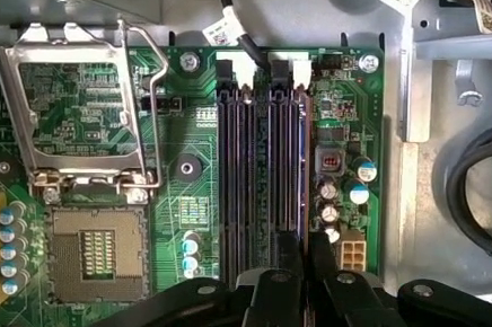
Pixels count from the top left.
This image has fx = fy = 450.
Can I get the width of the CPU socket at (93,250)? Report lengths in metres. approx. 0.040 metres
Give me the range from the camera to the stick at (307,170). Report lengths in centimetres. approx. 16.7 centimetres
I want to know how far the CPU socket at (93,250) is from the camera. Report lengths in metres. approx. 0.185 metres
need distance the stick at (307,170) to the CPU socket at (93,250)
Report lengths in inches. approx. 3.8 inches
